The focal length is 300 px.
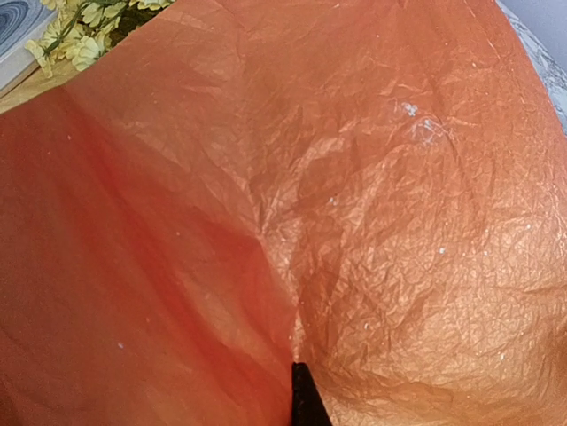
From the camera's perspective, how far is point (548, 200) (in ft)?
0.528

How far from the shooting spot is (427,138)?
0.150m

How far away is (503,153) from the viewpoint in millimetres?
164
